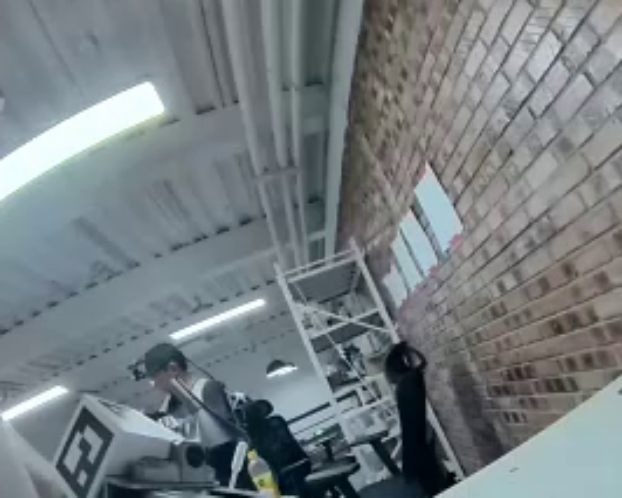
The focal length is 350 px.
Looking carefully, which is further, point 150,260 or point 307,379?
point 307,379

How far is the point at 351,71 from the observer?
5.789 feet

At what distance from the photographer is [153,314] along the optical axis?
14.732 feet

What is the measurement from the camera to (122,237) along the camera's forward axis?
3.35 m

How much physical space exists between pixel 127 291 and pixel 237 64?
2.86 m

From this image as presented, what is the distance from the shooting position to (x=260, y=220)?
402.1cm

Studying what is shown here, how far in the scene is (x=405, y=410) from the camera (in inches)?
50.24

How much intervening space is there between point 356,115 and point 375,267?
1.04 metres

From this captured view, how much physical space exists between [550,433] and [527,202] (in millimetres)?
595

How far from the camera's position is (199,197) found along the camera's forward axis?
331.8 cm

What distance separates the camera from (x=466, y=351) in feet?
4.68

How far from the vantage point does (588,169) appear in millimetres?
596

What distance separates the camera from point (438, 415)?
2146mm

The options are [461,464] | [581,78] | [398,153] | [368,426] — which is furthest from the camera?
[368,426]

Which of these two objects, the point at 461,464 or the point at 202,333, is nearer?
the point at 461,464

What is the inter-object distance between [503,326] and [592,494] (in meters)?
0.88

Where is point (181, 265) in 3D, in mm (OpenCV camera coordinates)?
(-1379, 144, 3856)

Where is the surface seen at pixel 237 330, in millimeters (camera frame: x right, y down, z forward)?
(-1006, 1057, 4735)

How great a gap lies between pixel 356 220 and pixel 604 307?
201.1 cm

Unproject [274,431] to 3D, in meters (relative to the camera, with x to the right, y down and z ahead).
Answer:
(-0.364, 1.478, 2.722)

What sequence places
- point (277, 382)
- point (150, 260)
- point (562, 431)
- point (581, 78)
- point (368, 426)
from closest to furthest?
point (562, 431)
point (581, 78)
point (368, 426)
point (150, 260)
point (277, 382)

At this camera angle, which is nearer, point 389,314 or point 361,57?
point 361,57

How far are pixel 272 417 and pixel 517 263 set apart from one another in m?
2.53
